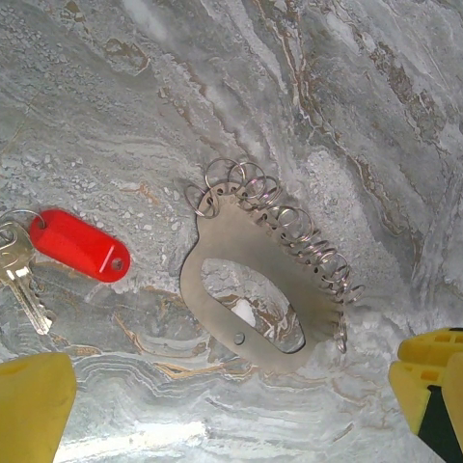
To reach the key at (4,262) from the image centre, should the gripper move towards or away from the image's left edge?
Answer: towards
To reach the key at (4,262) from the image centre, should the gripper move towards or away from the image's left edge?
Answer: towards
